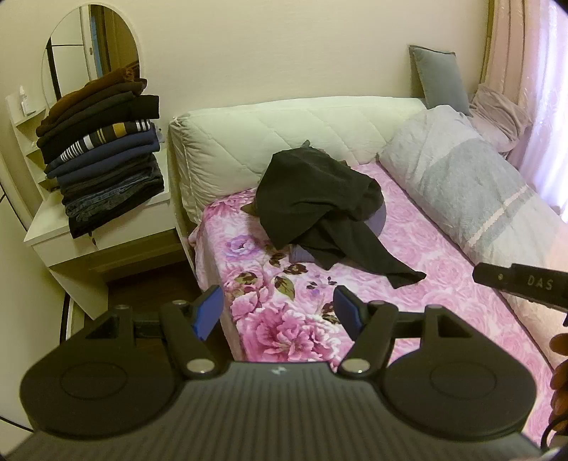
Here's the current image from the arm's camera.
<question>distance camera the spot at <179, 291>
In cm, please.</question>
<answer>Approximately 122.7 centimetres</answer>
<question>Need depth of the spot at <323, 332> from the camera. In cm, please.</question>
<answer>Approximately 55.2 centimetres</answer>
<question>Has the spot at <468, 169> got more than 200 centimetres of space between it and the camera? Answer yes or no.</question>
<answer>No</answer>
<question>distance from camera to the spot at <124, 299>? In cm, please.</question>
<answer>Approximately 119.2 centimetres</answer>
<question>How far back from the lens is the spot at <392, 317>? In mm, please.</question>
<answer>Approximately 82 millimetres</answer>
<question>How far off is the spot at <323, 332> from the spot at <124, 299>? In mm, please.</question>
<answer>Approximately 1130 millimetres</answer>
